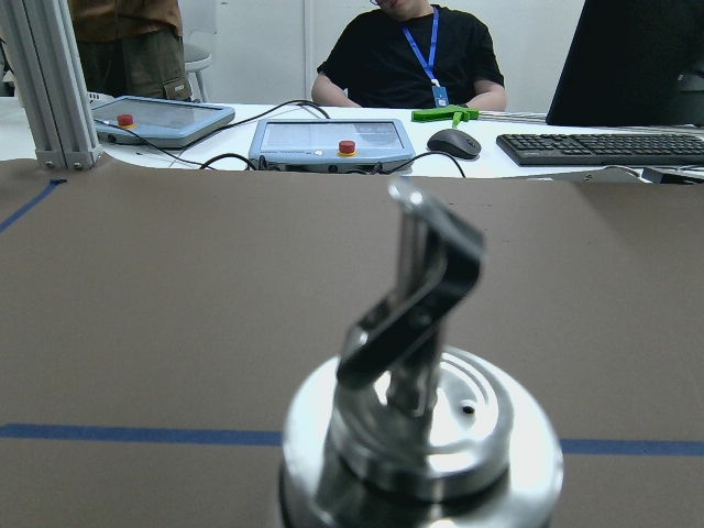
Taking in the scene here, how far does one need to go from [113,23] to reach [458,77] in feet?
3.354

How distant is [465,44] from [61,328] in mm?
1555

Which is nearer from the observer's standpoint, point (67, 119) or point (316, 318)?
point (316, 318)

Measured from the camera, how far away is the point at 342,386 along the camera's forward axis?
11.5 cm

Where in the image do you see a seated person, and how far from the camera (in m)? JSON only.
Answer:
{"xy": [410, 54], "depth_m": 1.600}

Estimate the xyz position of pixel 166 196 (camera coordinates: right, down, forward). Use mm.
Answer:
(-206, -73, 561)

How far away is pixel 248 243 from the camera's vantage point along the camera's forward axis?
478mm

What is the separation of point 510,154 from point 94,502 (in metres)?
0.918

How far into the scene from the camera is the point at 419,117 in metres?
1.171

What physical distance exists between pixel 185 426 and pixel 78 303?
16.2cm

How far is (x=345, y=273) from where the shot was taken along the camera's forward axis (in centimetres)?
44.1

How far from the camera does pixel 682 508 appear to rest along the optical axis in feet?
0.857

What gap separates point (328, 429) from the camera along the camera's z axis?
0.396ft

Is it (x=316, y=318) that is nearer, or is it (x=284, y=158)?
(x=316, y=318)

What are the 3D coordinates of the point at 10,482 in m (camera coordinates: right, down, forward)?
(-0.178, 0.114, 0.262)

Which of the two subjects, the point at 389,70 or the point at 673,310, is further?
the point at 389,70

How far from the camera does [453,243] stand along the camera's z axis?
0.098 metres

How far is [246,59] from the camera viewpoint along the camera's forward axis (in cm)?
235.6
